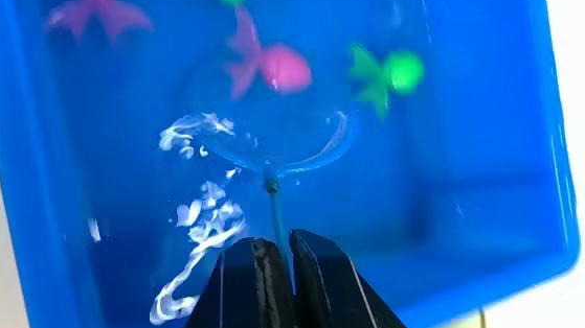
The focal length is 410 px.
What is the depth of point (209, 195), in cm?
15.8
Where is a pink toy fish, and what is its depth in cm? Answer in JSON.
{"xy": [284, 67], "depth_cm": 17.2}
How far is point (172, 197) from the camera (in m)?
0.153
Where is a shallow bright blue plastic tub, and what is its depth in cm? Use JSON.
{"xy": [446, 200], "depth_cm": 20.4}
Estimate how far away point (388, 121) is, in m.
0.196
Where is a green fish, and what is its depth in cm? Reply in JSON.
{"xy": [400, 74], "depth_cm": 19.7}
